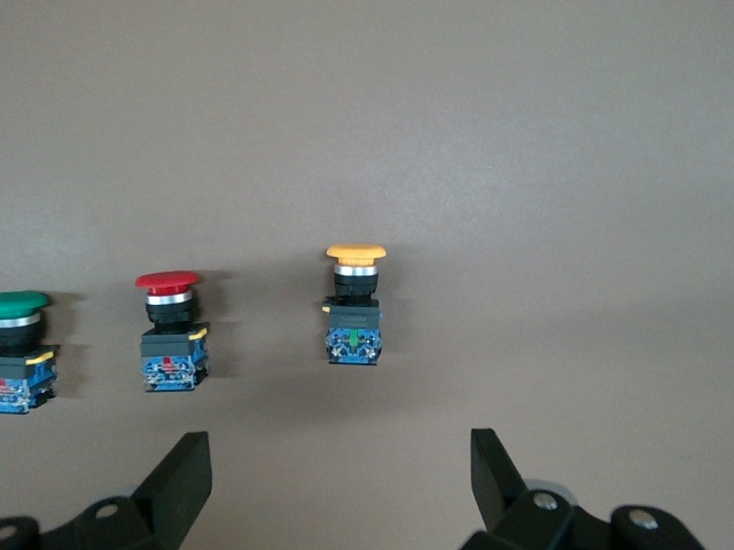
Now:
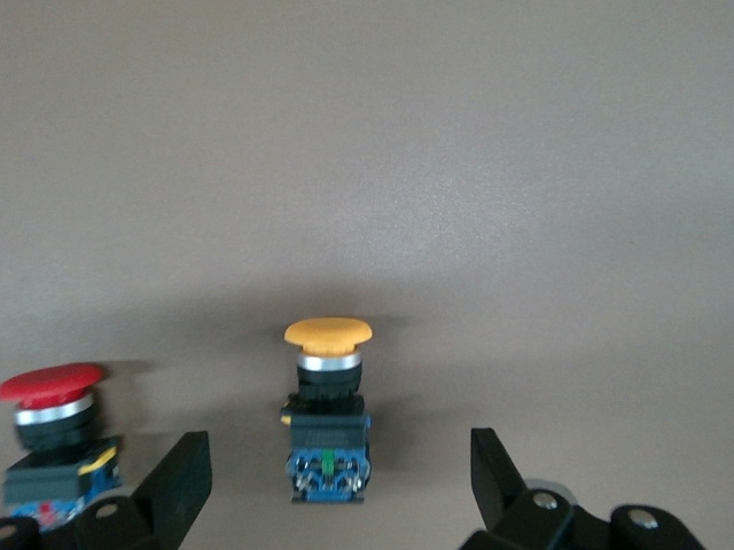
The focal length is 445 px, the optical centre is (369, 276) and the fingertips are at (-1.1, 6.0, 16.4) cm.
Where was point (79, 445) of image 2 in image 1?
[186, 322]
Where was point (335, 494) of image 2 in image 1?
[358, 359]
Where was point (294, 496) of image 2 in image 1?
[330, 360]
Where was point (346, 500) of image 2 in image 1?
[365, 363]
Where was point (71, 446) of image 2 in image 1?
[182, 322]
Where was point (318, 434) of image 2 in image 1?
[347, 319]
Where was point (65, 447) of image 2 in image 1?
[178, 322]
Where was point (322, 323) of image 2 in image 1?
[352, 245]
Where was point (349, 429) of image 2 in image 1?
[369, 316]
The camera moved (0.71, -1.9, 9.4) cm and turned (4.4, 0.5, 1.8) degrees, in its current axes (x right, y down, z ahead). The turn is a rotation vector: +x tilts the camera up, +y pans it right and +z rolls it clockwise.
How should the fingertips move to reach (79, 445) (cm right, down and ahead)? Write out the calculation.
Same point in image 1: (186, 322)
Lens distortion: small
Corrected for the turn = (186, 322) rotated by (-4.4, -0.5, -1.8) degrees = (181, 363)
Shift in x = 181 - 79 = 102 px
Pixels from centre = 181 - 369 = -188 px
Depth = (focal length × move right - pixels from centre × move ahead) / shift = (445 × 0.71 - (-188) × 9.4) / 102 = (315.95 - (-1767.2)) / 102 = 2083.15 / 102 = 20.4 cm
Right of the camera ≈ -13.4 cm
Down from the camera ≈ 7.9 cm
From the fingertips = (right, down, depth) - fingertips = (-13.4, 7.9, 20.4) - (-1.1, 6.0, 16.4) = (-12.3, 1.9, 4.0) cm
Would closing now pinch that exact spot? no
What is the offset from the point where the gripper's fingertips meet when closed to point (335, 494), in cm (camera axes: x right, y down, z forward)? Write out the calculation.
Same point in image 1: (358, 359)
Lens distortion: small
Corrected for the turn = (358, 359) rotated by (-4.4, -0.5, -1.8) degrees = (357, 395)
Shift in y = 395 - 494 = -99 px
Pixels from centre = 395 - 276 = 119 px
Depth = (focal length × move down - pixels from centre × move ahead) / shift = (445 × (-1.9) - 119 × 9.4) / (-99) = (-845.5 - 1118.6) / (-99) = -1964.1 / (-99) = 19.8 cm
Right of the camera = (x - centre x) × depth / focal length = (335 - 369) × 19.8 / 445 = -1.5 cm
Down from the camera = (y - centre y) × depth / focal length = (494 - 276) × 19.8 / 445 = 9.7 cm
From the fingertips = (right, down, depth) - fingertips = (-1.5, 9.7, 19.8) - (-1.1, 6.0, 16.4) = (-0.4, 3.7, 3.4) cm
Would closing now pinch that exact spot? no
